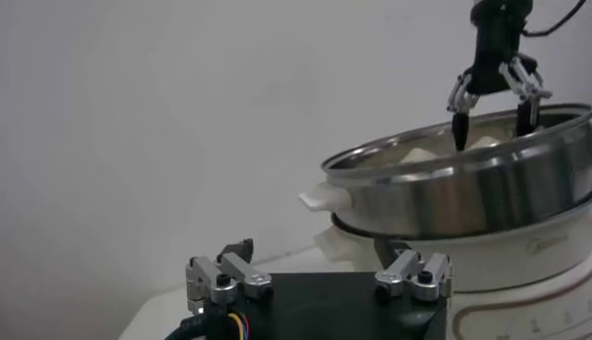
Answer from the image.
Q: distance camera the spot at pixel 282,196
Round it.
A: 70 centimeters.
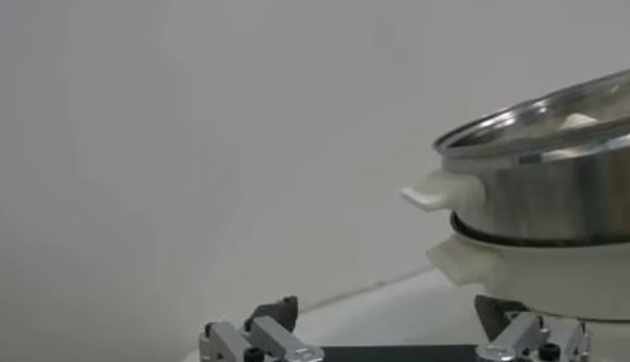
Q: distance camera the spot at pixel 549,187
Round it.
A: 26 centimeters.
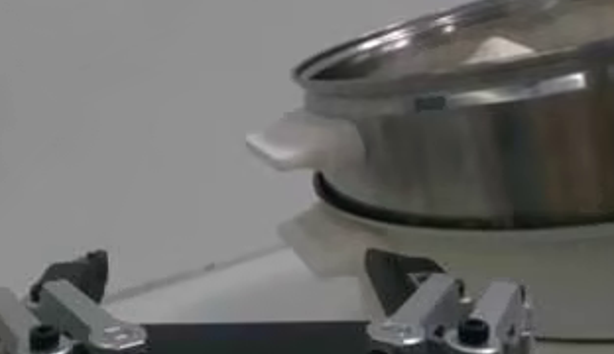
Q: distance camera the spot at pixel 426,203
Round it.
A: 31 centimeters.
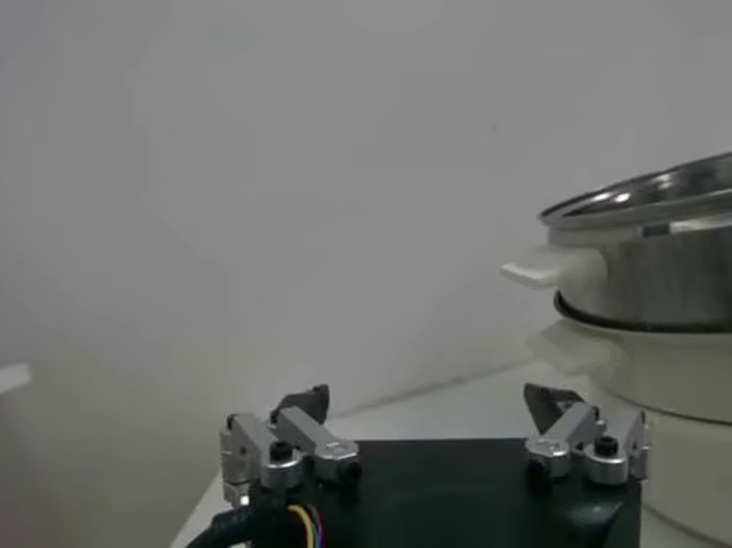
Q: distance camera the spot at pixel 118,356
Round it.
A: 67 centimeters.
